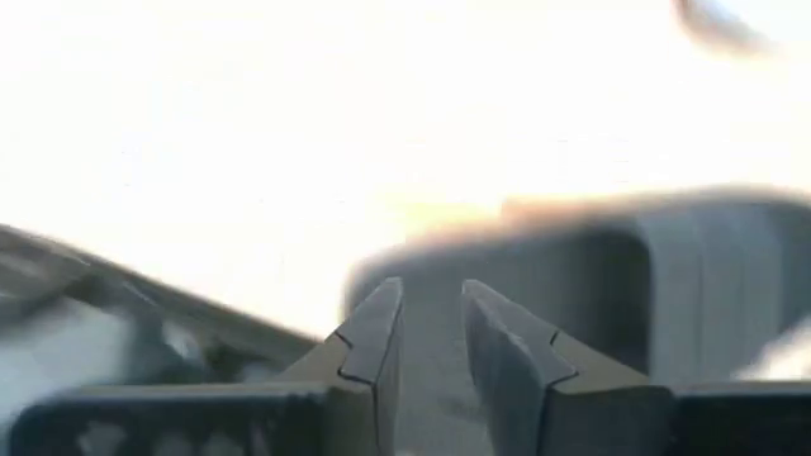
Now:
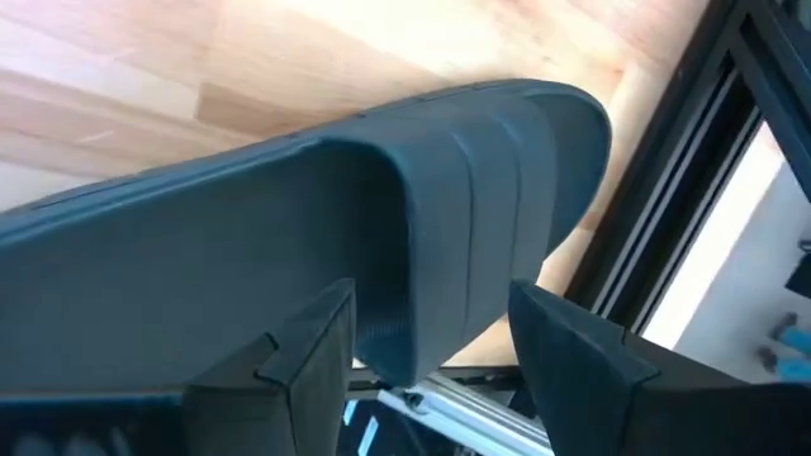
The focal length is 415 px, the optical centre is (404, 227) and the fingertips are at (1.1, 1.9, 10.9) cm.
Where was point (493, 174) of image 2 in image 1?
[722, 260]
